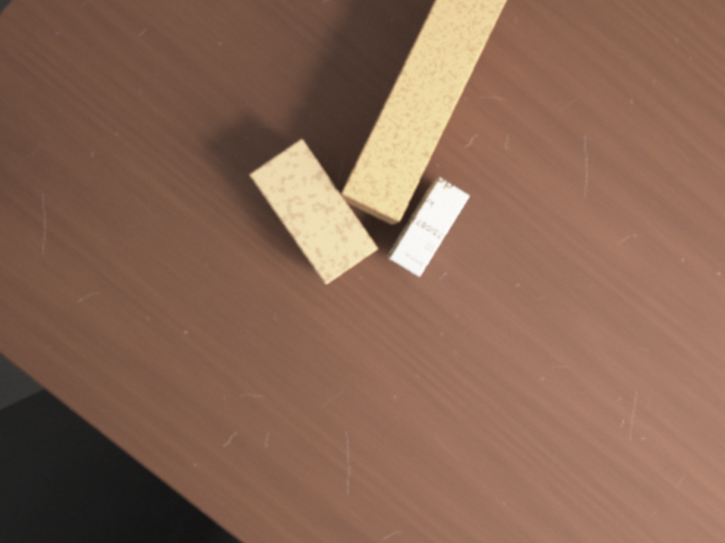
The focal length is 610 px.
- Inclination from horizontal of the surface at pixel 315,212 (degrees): 0°
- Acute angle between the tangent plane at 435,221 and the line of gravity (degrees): 90°
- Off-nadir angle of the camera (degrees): 3°
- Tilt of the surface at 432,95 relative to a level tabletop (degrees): 0°
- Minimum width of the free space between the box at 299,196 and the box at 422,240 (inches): 0.3 inches
